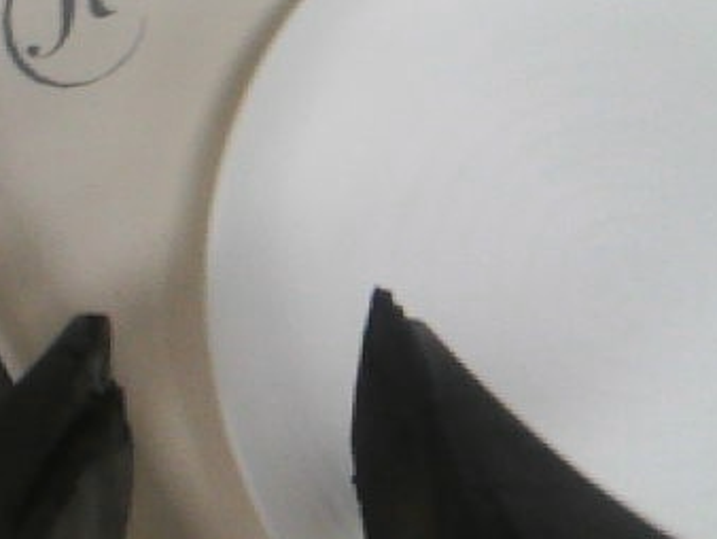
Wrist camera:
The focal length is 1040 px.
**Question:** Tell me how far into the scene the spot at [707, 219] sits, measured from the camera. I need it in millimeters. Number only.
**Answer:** 229

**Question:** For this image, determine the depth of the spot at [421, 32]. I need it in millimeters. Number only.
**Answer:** 211

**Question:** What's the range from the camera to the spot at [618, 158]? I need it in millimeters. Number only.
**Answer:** 226

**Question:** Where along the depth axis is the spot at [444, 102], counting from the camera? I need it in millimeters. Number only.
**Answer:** 216

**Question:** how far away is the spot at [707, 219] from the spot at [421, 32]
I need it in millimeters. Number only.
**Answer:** 73

